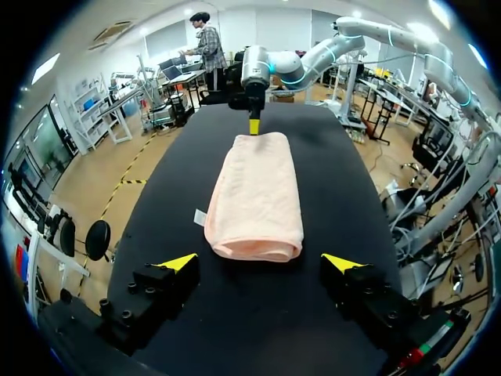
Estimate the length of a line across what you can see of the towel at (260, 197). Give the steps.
Actual size: about 18.8 cm
Edge pixels: (211, 197), (298, 197)
Size in pixels = 298 - 211 = 87 px
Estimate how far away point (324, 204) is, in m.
0.37
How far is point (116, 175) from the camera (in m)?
1.60
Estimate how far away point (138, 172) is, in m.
1.58
